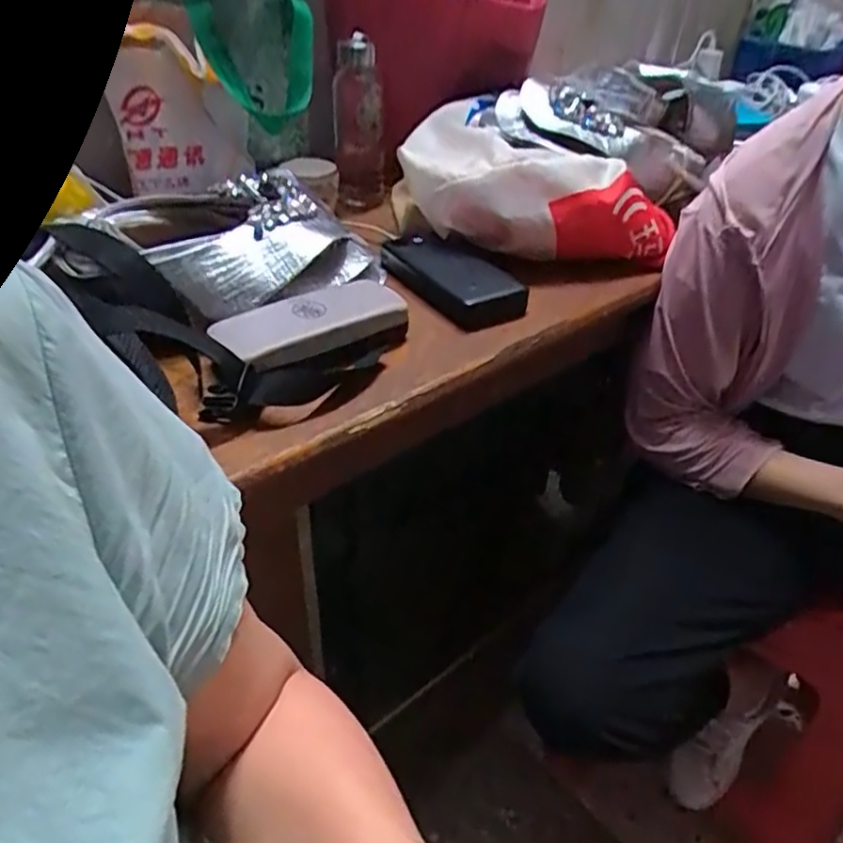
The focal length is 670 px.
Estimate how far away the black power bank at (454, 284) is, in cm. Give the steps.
Edges: (387, 240), (516, 319)
Physical size ~ 14.5 cm
Size in the image = sqrt((516 - 387)**2 + (319 - 240)**2) = 151 px
Distance = focal length * physical size / size in the image = 670 * 14.5 / 151 = 64.3 cm
